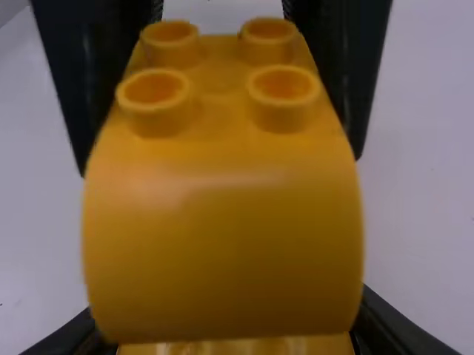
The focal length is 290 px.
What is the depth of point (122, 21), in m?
0.050
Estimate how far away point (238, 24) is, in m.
0.230
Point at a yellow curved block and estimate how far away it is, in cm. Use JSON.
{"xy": [223, 251], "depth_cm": 3.6}
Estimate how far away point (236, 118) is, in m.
0.041
